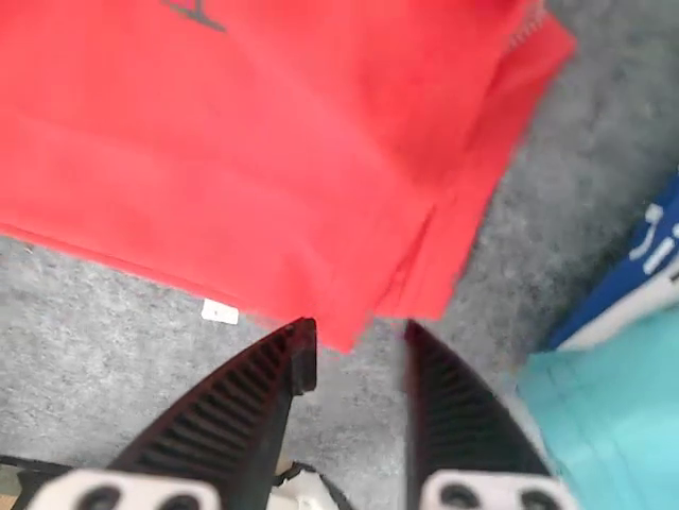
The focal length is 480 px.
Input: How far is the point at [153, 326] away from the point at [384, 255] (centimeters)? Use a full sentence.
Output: The actual distance between the point at [153, 326] and the point at [384, 255] is close to 11.2 centimeters.
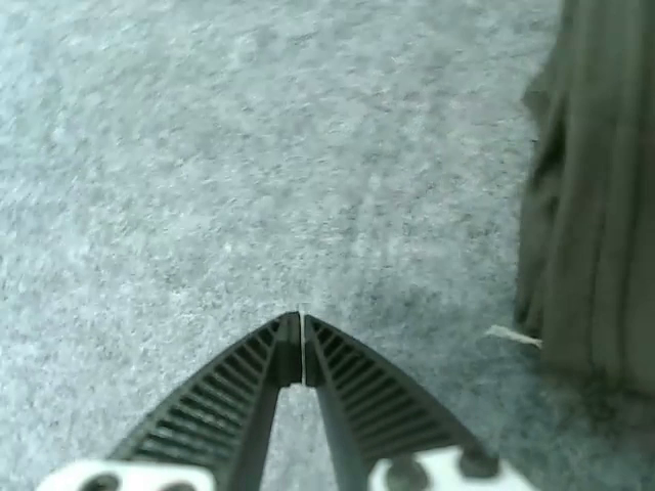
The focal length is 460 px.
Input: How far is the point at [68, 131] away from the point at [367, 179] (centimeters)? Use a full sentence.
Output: The actual distance between the point at [68, 131] and the point at [367, 179] is close to 13.7 centimeters.
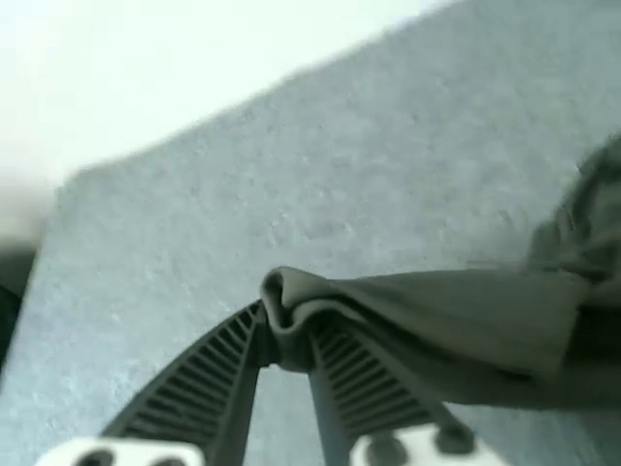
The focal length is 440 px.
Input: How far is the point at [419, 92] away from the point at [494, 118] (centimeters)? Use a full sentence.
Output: The actual distance between the point at [419, 92] and the point at [494, 118] is close to 7.9 centimeters.
